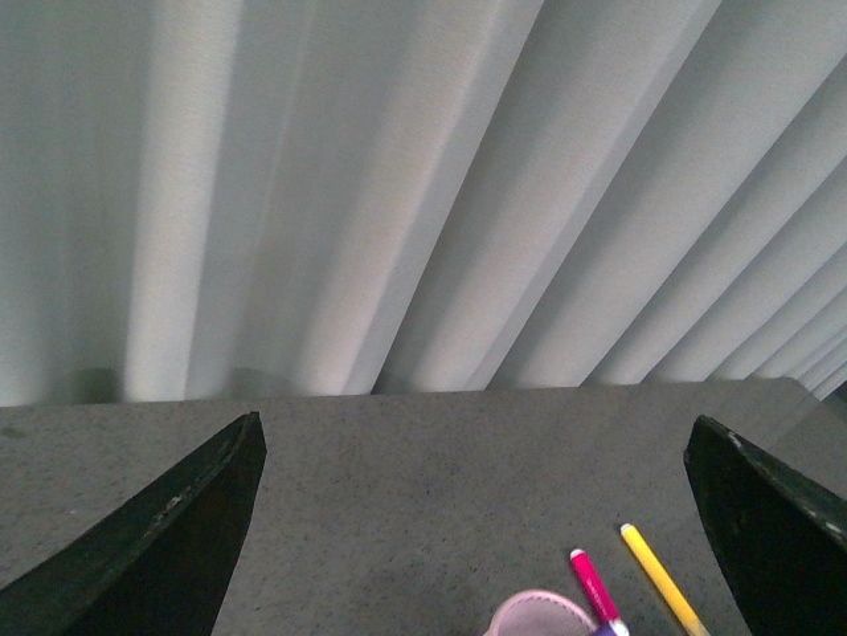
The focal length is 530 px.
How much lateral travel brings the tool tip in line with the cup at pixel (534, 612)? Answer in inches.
2.6 in right, approximately.
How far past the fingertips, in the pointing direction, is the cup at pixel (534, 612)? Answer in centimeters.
13.3 cm or so.
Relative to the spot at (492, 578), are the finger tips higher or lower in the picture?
The finger tips are higher in the picture.
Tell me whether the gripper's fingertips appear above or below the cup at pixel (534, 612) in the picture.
In the picture, the gripper's fingertips are above the cup at pixel (534, 612).
